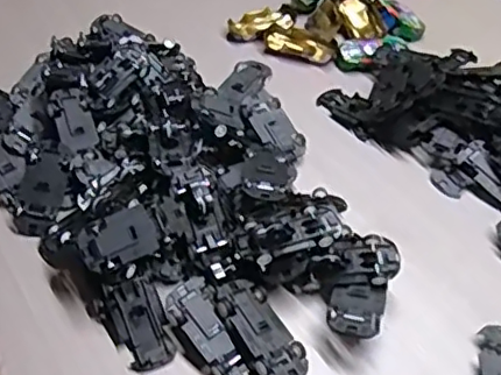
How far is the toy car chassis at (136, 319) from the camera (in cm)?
38.9
